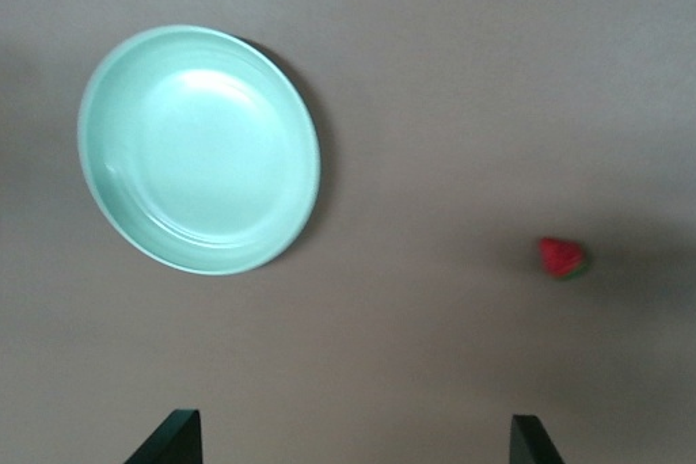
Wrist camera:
Given that the plate at <200, 149> won't move, must the small red strawberry at <565, 258> go left or right to reach it? left
Which vertical direction, in this photo, should the gripper move to put distance between itself and the small red strawberry at <565, 258>? down
If the gripper has to reach the plate at <200, 149>, which way should it move vertically in the image, up or down? up
Will moving the gripper forward by 39 centimeters overshoot the small red strawberry at <565, 258> at the fingertips? yep
